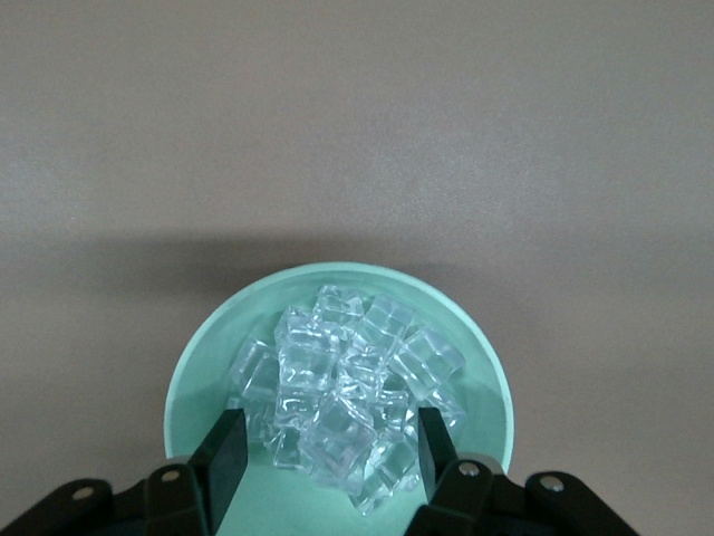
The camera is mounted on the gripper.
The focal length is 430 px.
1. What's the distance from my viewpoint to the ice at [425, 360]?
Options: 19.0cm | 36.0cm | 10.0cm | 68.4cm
19.0cm
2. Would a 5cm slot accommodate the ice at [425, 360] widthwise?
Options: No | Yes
Yes
